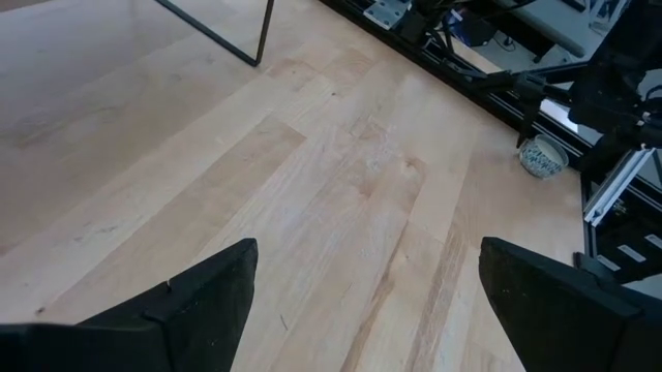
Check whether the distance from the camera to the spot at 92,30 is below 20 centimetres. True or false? False
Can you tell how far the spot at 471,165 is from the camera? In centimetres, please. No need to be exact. Roughly 45 centimetres
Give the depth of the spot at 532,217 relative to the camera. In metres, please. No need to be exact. Roughly 0.44 metres
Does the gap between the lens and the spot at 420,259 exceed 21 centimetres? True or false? True
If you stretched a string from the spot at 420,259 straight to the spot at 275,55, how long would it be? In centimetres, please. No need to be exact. Roughly 31 centimetres
